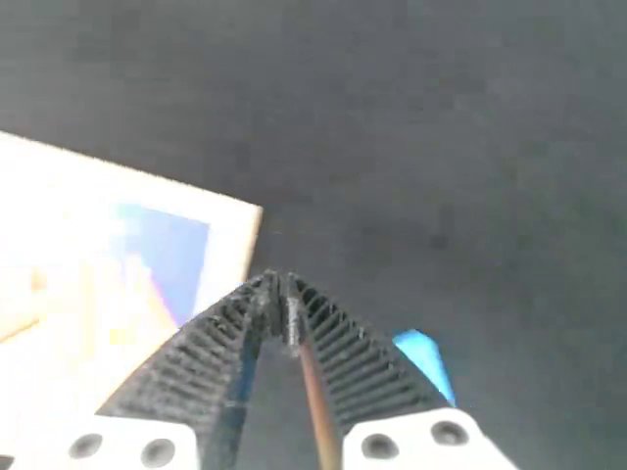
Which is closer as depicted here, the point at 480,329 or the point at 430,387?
the point at 430,387

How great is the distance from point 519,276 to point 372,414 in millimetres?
127

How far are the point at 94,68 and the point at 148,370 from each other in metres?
0.125

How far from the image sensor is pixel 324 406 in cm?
8.5

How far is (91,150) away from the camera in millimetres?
168

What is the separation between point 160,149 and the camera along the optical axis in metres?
0.170

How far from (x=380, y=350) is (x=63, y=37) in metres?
0.158

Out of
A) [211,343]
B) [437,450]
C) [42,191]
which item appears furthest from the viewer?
[42,191]

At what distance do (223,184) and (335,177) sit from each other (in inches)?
1.72

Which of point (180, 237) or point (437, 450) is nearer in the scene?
point (437, 450)

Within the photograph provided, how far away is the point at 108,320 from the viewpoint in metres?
0.172

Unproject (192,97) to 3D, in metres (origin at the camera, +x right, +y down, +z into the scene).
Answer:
(-0.044, -0.049, 0.169)

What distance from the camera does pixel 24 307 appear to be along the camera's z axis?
170mm

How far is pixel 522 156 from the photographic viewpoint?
178 millimetres

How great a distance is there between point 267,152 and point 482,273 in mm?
100

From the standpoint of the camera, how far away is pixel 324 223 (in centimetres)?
17.6

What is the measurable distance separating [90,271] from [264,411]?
8.8 cm

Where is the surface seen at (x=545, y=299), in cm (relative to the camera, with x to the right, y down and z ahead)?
(9.8, 2.9, 18.5)

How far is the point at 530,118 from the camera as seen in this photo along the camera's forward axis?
6.97 inches

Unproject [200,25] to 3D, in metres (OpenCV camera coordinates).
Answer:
(-0.040, -0.075, 0.167)

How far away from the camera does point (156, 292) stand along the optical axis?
173 millimetres

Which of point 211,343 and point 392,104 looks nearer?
point 211,343

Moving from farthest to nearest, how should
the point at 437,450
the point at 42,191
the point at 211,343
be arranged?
the point at 42,191 > the point at 211,343 > the point at 437,450
